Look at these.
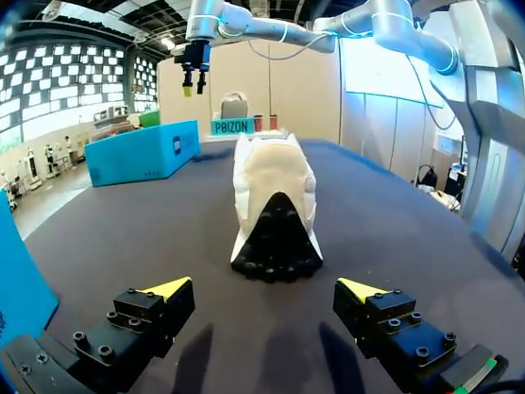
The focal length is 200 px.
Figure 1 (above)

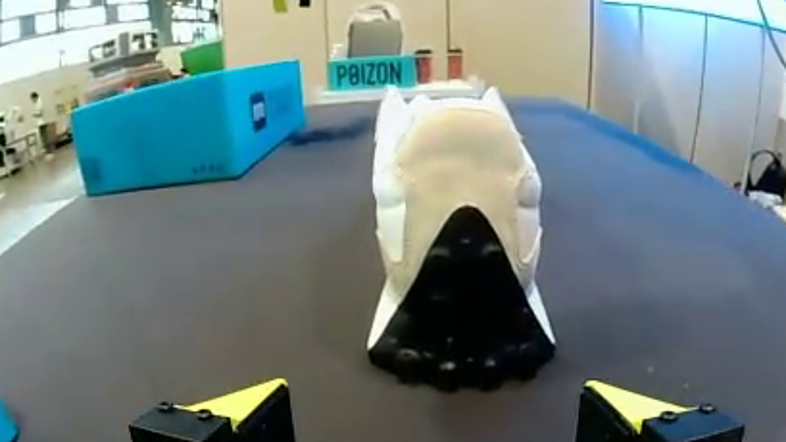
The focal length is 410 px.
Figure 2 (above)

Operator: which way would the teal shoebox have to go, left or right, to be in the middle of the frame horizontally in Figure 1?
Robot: right
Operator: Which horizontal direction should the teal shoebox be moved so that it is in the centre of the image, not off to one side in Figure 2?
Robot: right
